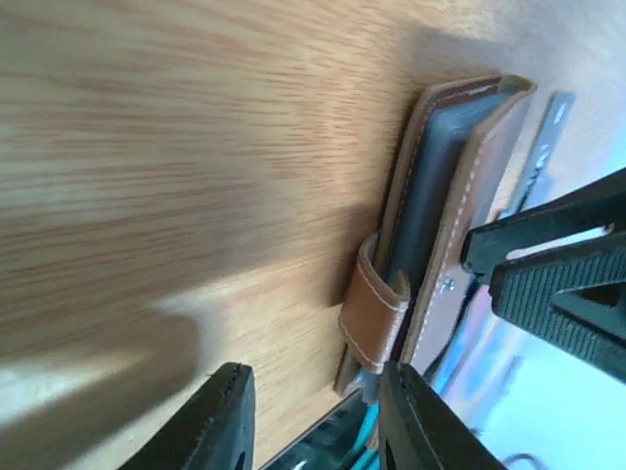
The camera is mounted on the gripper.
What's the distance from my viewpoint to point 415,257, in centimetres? 13.0
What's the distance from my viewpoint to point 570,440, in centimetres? 78.2
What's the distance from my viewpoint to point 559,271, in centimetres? 13.6
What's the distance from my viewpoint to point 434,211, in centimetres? 12.5
